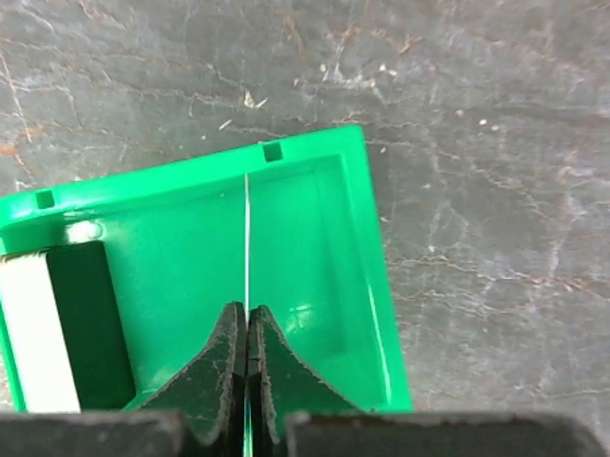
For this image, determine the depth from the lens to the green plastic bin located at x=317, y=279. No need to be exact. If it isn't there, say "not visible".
Judging by eye, the green plastic bin located at x=317, y=279 is 11 inches from the camera.

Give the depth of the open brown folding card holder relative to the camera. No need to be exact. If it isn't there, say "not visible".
not visible

